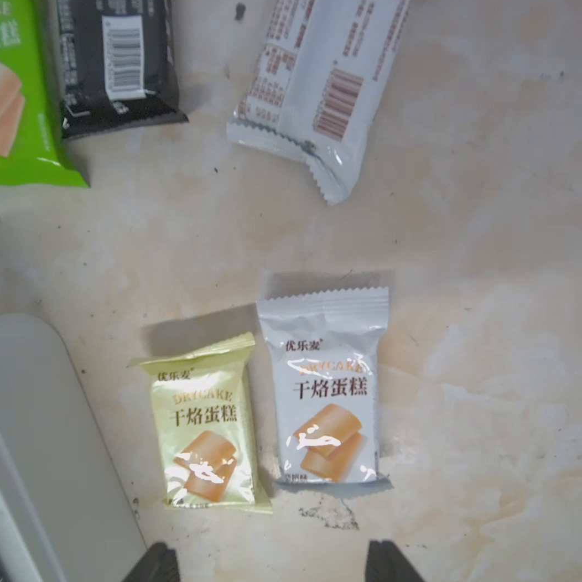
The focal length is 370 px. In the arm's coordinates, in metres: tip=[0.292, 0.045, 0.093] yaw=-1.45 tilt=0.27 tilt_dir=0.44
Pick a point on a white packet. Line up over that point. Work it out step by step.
White packet: at (320, 82)
Spot straight below the gripper: (290, 419)
Gap right in the picture ≈ 0.008 m
Gap up in the picture ≈ 0.124 m
Picture right, in the arm's axes = (cos(yaw), sin(yaw)) = (cos(-1.45), sin(-1.45)) = (0.121, -0.993)
Picture up, in the arm's axes = (-sin(yaw), cos(yaw)) = (0.993, 0.121)
Move = gap right × picture right + gap up × picture up = 0.008 × (0.121, -0.993) + 0.124 × (0.993, 0.121) = (0.124, 0.007) m
New position = tip + move = (0.292, 0.045) + (0.124, 0.007) = (0.416, 0.052) m
Distance to move = √(0.124² + 0.007²) = 0.124 m
Lined up already (within 0.02 m)? 0.124 ≥ 0.02, so no
